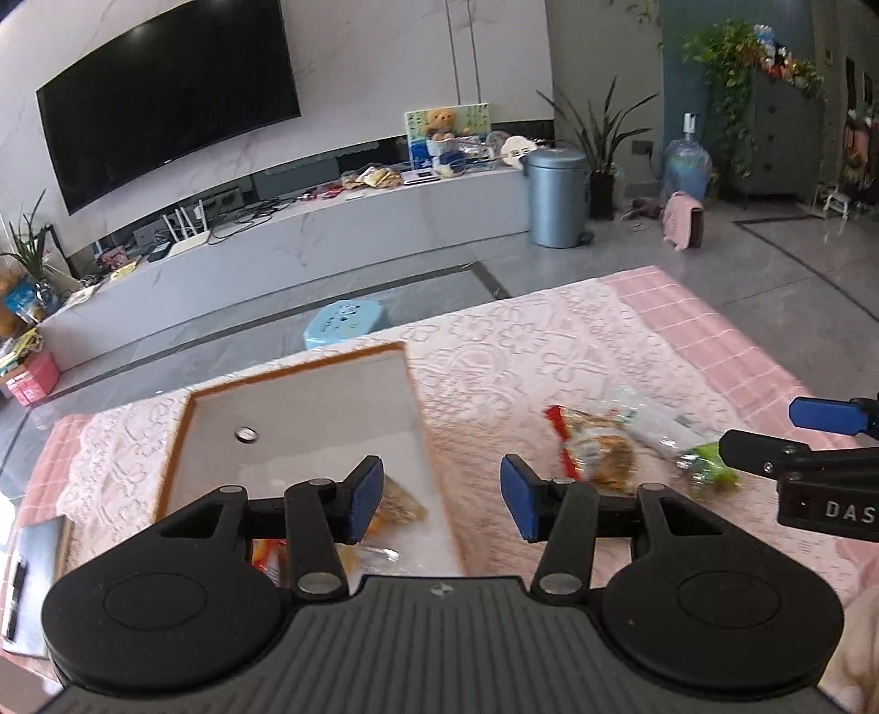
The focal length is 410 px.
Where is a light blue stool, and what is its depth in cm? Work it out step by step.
Location: (345, 324)
Edge pixels: (304, 332), (383, 307)
Size in pixels = sqrt((383 - 304)^2 + (332 - 307)^2) = 83 px
Real size: about 23.2 cm
Depth = focal length * real size / size in pixels = 410 * 23.2 / 83 = 114.6 cm
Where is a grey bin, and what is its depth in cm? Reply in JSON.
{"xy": [555, 198], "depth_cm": 151.3}
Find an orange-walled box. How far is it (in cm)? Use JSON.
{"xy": [366, 403], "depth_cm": 38.7}
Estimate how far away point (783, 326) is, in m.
1.087
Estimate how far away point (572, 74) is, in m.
1.595
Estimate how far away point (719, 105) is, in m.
1.690
